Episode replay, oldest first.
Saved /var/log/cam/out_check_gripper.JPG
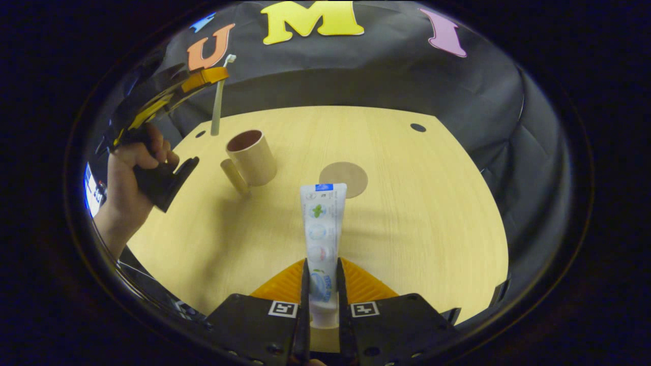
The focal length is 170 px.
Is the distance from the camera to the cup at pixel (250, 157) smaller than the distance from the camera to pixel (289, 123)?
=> yes
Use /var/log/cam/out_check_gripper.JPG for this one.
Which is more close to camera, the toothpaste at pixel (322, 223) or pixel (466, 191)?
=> toothpaste at pixel (322, 223)
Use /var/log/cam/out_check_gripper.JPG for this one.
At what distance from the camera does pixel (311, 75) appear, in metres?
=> 0.44
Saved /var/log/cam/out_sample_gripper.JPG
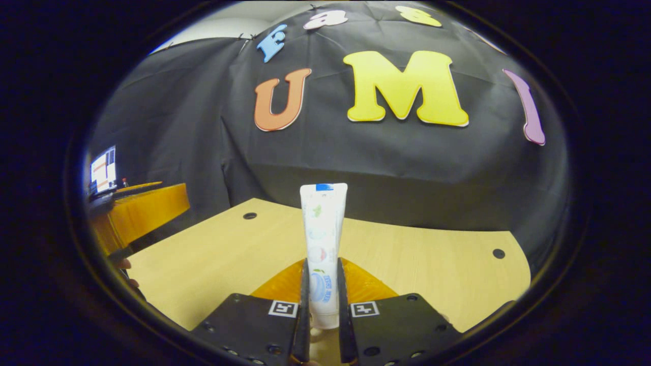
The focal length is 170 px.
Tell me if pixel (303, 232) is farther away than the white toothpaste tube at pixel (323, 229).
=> yes
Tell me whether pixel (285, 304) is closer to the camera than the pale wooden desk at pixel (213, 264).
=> yes
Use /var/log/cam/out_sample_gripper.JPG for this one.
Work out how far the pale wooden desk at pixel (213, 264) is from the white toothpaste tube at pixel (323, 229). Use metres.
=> 0.34
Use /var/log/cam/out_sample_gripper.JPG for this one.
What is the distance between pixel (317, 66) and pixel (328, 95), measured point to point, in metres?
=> 0.18
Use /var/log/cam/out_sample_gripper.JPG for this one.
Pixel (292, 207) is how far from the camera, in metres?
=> 0.63
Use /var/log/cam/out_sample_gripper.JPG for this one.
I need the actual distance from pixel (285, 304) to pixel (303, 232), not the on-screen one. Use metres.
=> 0.38
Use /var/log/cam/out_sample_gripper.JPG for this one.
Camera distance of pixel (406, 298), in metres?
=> 0.06
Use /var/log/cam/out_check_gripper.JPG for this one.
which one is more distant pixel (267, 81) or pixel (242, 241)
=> pixel (267, 81)
